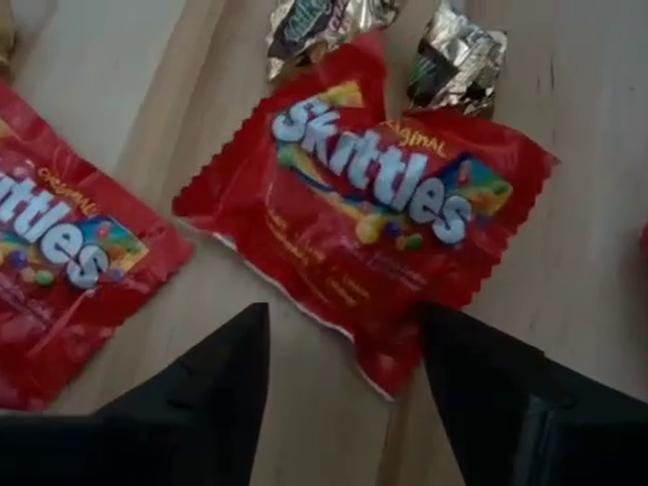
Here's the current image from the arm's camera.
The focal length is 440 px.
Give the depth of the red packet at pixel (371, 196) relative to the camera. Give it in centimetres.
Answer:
9.6 centimetres.
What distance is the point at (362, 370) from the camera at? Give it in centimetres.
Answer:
11.2 centimetres.
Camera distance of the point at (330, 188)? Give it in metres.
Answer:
0.100 metres.
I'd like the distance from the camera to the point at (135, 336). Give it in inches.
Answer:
4.4 inches.
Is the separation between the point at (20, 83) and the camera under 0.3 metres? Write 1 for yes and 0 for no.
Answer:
1
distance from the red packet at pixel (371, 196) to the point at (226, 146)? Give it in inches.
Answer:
1.7 inches.
